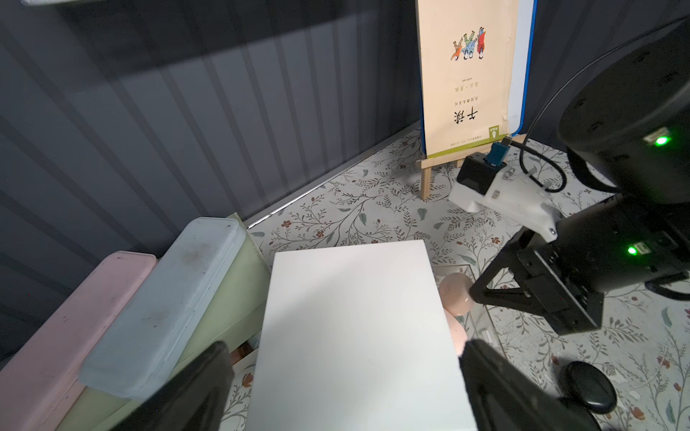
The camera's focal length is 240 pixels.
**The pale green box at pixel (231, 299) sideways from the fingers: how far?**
About 13.8 centimetres left, I think.

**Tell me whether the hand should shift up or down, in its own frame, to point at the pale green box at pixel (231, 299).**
Move the gripper down.

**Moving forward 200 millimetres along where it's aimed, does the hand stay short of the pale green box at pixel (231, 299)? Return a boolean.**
False

